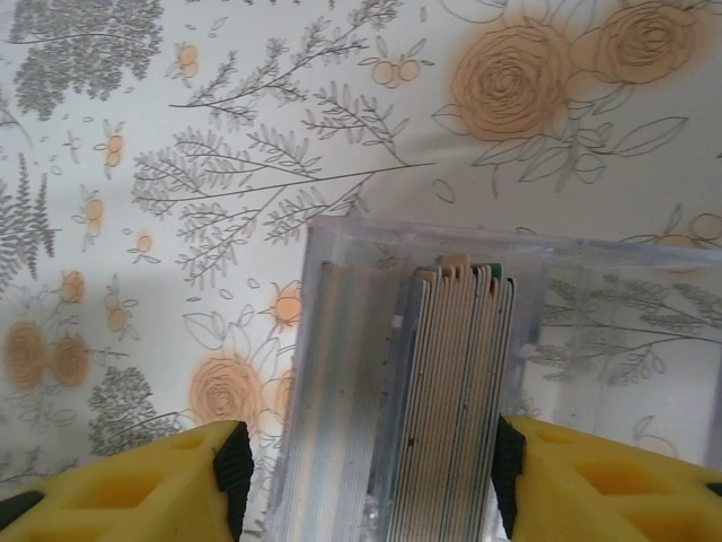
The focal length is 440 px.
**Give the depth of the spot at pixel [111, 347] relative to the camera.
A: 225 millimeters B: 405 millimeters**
A

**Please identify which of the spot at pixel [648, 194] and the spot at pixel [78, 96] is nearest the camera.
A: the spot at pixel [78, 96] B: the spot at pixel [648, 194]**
B

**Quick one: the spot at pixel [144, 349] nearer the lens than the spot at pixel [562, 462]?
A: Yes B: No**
B

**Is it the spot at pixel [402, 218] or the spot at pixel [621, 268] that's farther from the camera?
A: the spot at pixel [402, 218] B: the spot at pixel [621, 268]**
A

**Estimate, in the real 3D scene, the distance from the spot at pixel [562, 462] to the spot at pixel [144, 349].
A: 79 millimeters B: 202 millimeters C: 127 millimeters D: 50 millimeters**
B

